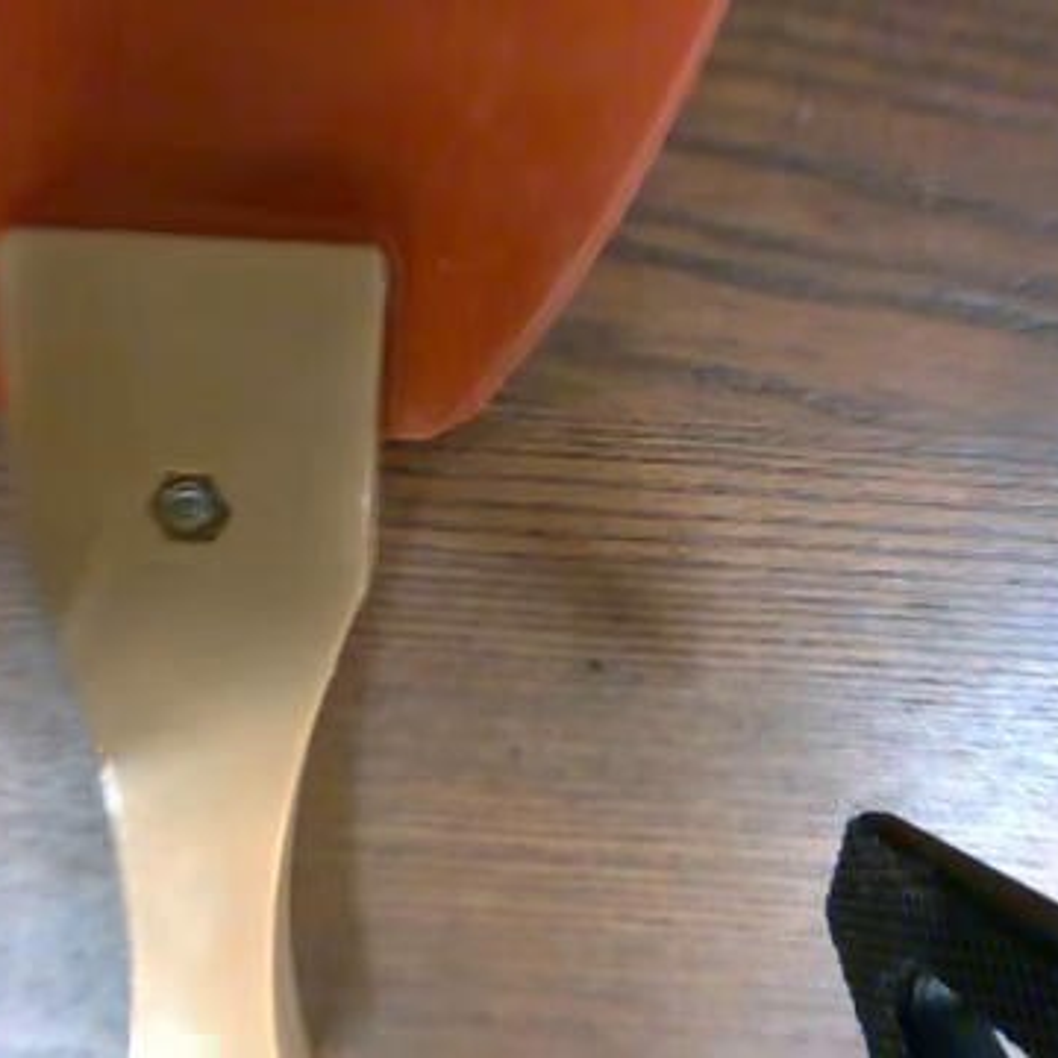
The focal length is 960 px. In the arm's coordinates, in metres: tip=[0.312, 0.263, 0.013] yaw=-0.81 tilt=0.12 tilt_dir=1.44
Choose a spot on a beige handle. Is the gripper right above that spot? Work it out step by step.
Beige handle: pixel (192, 348)
Where the gripper would land: (394, 743)
Error right in the picture ≈ -0.017 m
Error up in the picture ≈ 0.051 m
Picture right, in the arm's axes = (cos(yaw), sin(yaw)) = (cos(-0.81), sin(-0.81)) = (0.689, -0.724)
Picture up, in the arm's axes = (-sin(yaw), cos(yaw)) = (0.724, 0.689)
Move = error right · picture right + error up · picture up = -0.017 · (0.689, -0.724) + 0.051 · (0.724, 0.689) = (0.025, 0.047) m
Target = tip + move = (0.312, 0.263) + (0.025, 0.047) = (0.337, 0.310) m
Length of the move = √(0.025² + 0.047²) = 0.053 m
Lined up (within 0.02 m)? 0.053 ≥ 0.02, so no
